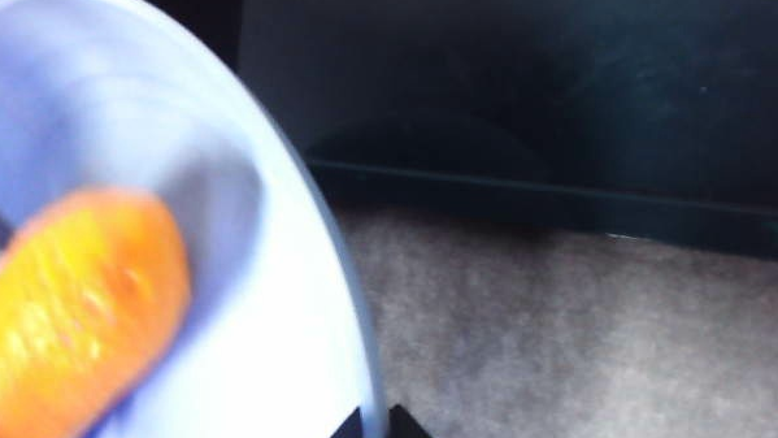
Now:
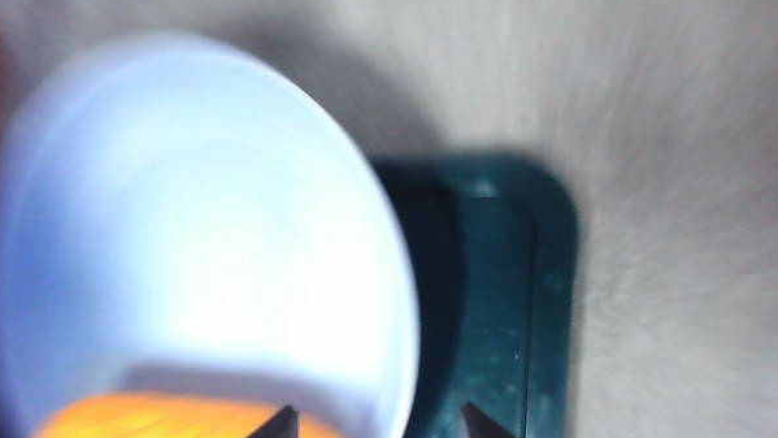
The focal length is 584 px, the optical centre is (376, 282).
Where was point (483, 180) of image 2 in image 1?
out of view
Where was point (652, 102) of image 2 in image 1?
out of view
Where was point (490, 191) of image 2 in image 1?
out of view
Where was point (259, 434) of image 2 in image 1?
on the gripper
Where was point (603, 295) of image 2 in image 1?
out of view
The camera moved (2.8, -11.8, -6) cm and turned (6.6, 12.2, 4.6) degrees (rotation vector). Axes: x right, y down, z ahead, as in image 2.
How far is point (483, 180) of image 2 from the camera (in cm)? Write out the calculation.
In image 1: out of view, so can't triangulate
Estimated depth ≈ 19.2 cm
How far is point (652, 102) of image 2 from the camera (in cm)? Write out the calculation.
In image 1: out of view, so can't triangulate
Estimated depth ≈ 17.6 cm
